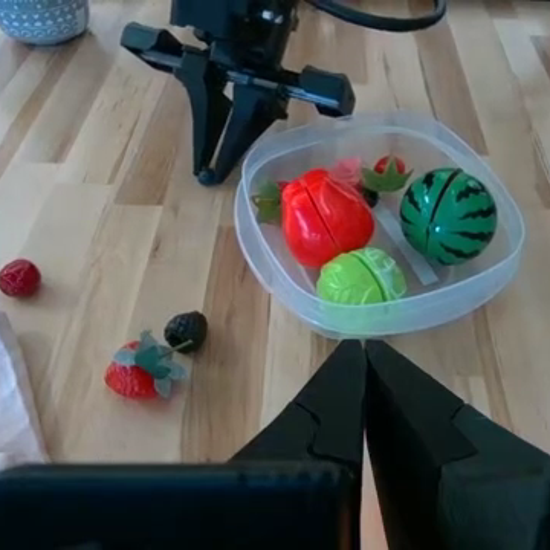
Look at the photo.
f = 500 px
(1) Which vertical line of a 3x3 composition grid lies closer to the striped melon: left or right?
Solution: right
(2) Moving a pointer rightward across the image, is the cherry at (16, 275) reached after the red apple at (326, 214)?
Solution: no
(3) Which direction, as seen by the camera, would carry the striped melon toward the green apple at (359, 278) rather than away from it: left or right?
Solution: left
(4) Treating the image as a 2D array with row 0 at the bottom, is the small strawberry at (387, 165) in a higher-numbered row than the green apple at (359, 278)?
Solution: yes
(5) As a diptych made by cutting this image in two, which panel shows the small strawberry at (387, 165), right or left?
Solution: right
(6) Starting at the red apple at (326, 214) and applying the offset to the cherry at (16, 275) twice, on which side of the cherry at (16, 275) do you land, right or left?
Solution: left
